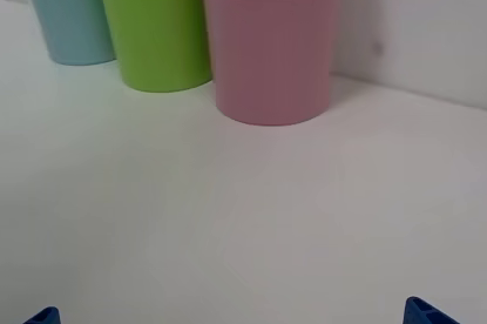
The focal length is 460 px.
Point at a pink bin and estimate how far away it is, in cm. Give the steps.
Position in the image: (270, 5)
Edge pixels: (205, 9), (338, 9)
Apparent span = 338 - 205 = 133 px
Real span: about 14.5 cm
Distance from the camera = focal length * real span / apparent span = 460 * 14.5 / 133 = 50.2 cm
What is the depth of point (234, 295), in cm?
36.0
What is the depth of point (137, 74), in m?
0.63
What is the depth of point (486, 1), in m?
0.50
